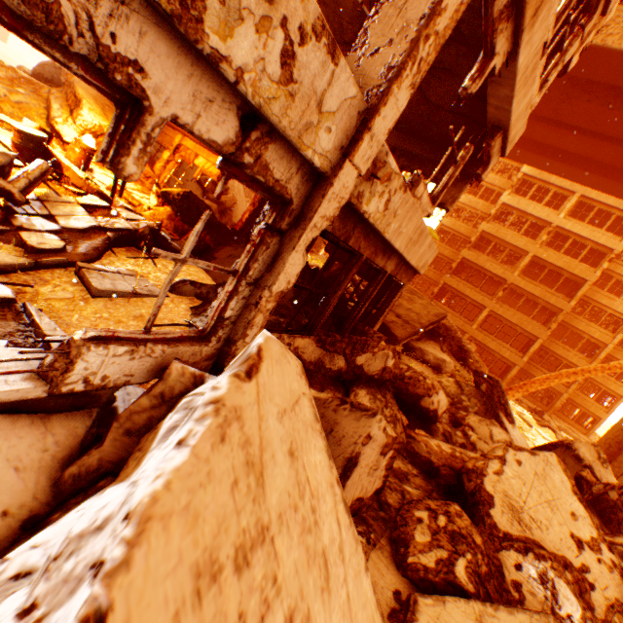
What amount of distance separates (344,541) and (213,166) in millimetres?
11732

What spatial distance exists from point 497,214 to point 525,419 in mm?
20464

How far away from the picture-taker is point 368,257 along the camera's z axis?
490 centimetres

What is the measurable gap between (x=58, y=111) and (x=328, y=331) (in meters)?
11.9

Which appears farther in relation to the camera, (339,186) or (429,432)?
(429,432)

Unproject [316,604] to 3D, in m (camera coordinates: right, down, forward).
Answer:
(0.03, 1.63, 1.73)

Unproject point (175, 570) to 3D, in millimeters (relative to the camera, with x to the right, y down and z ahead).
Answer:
(-557, 1064, 1277)

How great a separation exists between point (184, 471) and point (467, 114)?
7.80 metres

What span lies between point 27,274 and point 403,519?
5308mm

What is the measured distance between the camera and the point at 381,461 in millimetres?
3248

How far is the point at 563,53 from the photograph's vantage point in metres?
6.09

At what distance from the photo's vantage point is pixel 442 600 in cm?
259

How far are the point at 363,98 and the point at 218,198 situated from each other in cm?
150

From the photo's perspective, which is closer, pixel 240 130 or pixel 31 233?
pixel 240 130

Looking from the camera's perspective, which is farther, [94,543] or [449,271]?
[449,271]

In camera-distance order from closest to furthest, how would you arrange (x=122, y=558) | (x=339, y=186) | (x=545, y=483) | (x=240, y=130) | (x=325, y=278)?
(x=122, y=558) < (x=240, y=130) < (x=339, y=186) < (x=545, y=483) < (x=325, y=278)

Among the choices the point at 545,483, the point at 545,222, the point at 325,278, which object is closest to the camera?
the point at 545,483

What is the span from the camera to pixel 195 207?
785 centimetres

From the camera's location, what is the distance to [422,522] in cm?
327

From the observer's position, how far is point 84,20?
131cm

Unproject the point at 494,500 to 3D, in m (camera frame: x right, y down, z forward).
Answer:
(2.19, 2.27, 3.73)

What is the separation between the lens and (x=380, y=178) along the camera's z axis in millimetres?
3309

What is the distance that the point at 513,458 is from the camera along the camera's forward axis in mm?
4297
